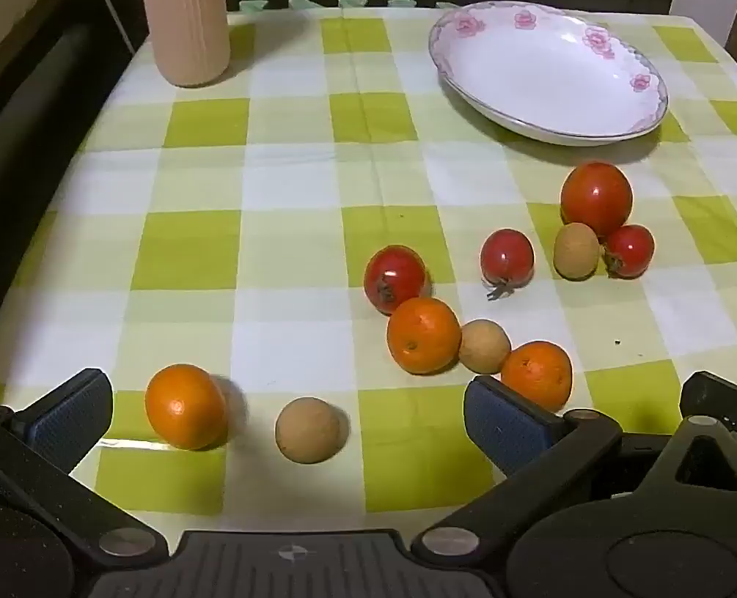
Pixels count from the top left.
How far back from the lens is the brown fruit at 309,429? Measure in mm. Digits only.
211
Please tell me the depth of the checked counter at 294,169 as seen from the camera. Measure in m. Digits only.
0.326
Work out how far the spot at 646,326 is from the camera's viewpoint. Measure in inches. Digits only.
10.8
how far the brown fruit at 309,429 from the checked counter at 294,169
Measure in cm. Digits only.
17.5
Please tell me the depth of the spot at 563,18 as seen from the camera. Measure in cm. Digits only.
40.7
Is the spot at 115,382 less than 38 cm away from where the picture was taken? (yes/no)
Yes.
